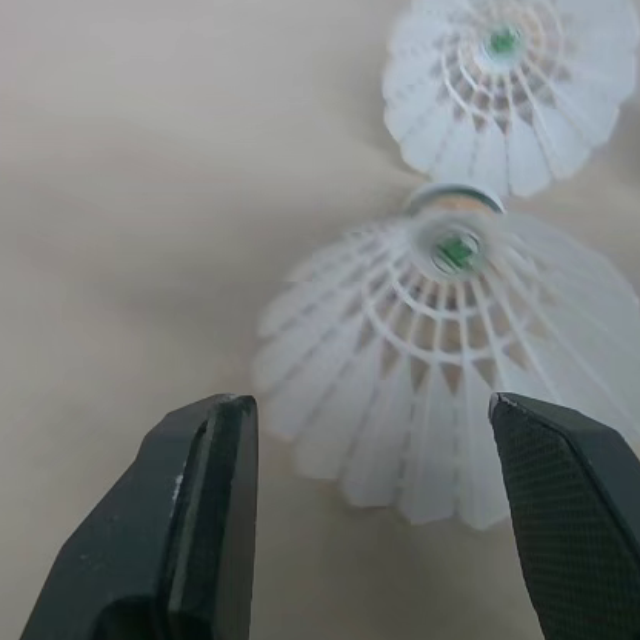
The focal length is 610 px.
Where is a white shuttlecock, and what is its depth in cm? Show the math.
Pixel: (508, 79)
Edges: (383, 90), (631, 90)
Size in pixels = 631 - 383 = 248 px
True size ≈ 7.2 cm
Depth = focal length · true size / size in pixels = 610 · 7.2 / 248 = 17.7 cm
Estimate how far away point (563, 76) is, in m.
0.173
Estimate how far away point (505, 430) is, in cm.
10.0
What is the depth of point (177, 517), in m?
0.064
